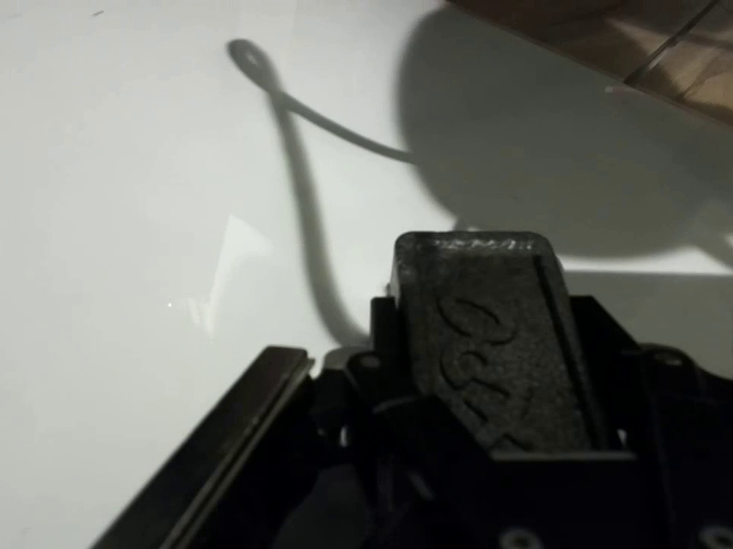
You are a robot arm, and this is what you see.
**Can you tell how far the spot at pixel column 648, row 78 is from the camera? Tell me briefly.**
Close to 48.6 cm.

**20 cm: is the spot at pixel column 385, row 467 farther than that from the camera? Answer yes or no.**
No.

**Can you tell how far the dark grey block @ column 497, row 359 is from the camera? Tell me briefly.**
Maybe 13.8 cm.

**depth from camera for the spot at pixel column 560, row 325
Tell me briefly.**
Looks like 14.4 cm.

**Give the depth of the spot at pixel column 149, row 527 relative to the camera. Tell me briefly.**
About 7.8 cm.

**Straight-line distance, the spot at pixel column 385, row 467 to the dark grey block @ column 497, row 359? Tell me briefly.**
Roughly 4.7 cm in a straight line.

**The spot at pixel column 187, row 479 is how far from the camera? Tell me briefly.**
Estimated at 8.7 cm.

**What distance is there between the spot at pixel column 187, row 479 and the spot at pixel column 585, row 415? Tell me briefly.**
About 8.7 cm, straight-line.

